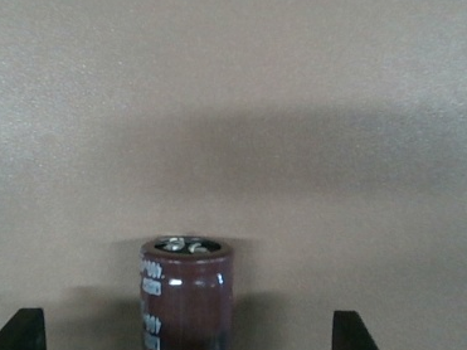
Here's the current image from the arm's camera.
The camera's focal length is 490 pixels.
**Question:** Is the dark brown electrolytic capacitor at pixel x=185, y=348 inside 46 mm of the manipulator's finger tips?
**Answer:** yes

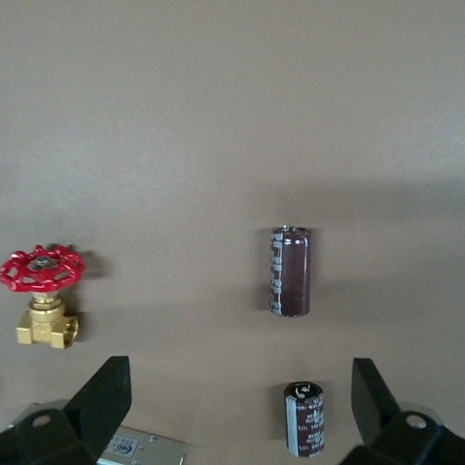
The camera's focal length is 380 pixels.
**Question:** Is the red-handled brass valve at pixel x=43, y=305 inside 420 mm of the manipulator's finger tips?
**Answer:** yes

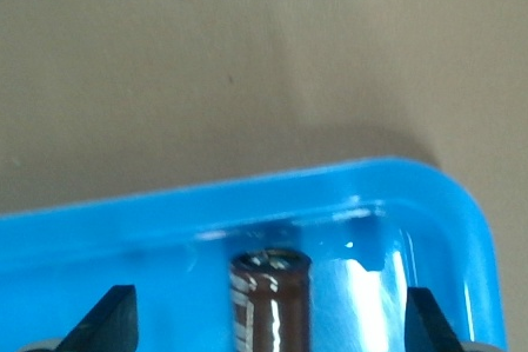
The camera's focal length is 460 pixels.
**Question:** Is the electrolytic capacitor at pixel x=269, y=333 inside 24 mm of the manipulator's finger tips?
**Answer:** yes

